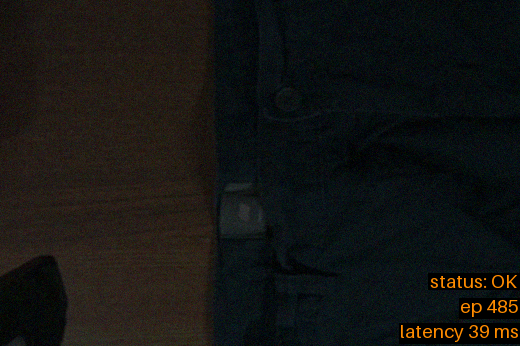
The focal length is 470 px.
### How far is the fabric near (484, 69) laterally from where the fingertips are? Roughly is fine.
Just about 13 cm right.

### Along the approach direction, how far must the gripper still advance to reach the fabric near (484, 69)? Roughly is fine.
Approximately 23 cm.

